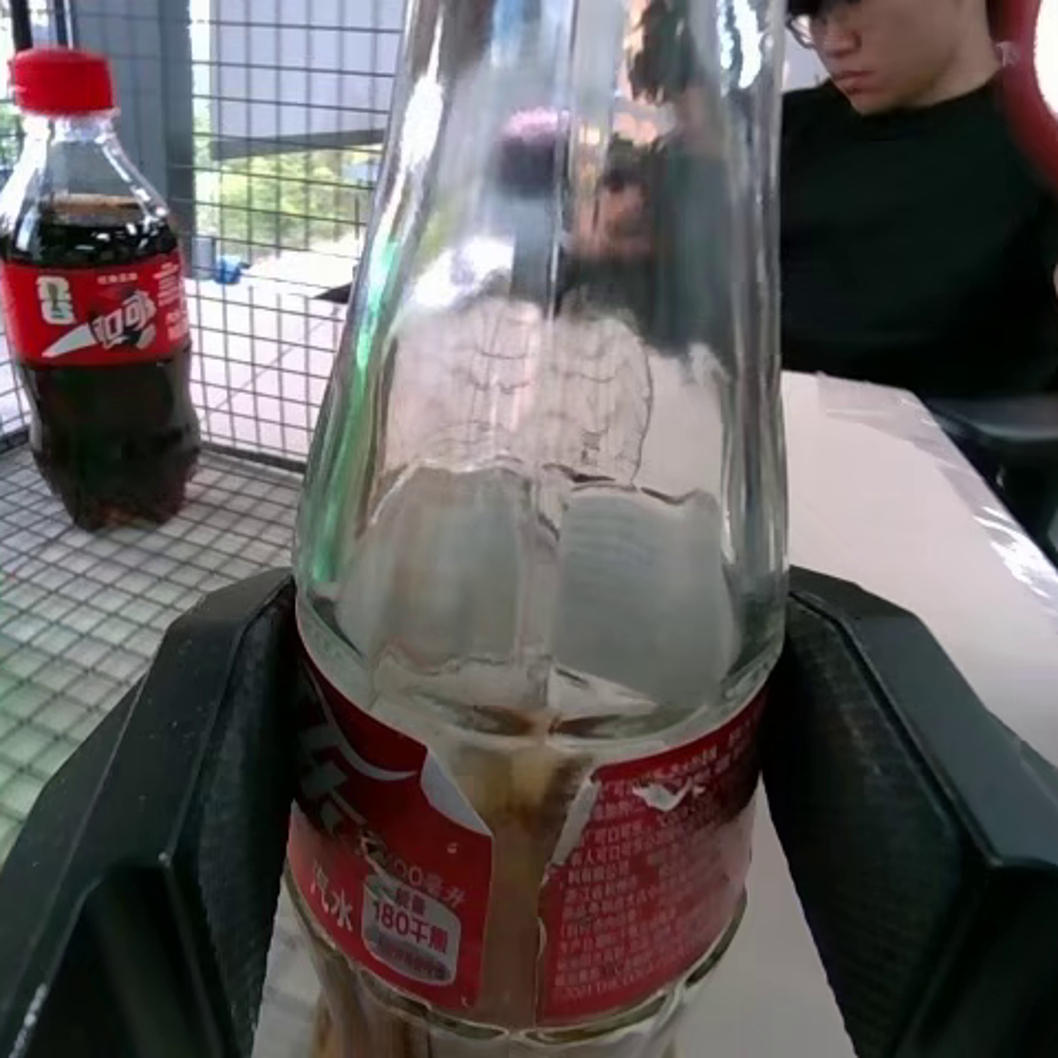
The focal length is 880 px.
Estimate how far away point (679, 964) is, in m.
0.082
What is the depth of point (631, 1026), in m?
0.082
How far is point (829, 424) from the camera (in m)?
0.498
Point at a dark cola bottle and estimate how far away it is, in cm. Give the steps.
Pixel: (82, 236)
Edges: (71, 50), (112, 520)
Size in the image = √((112 − 71)² + (520 − 50)²) = 472 px
Physical size ≈ 15.6 cm
Depth = focal length × physical size / size in the image = 880 × 15.6 / 472 = 29.1 cm
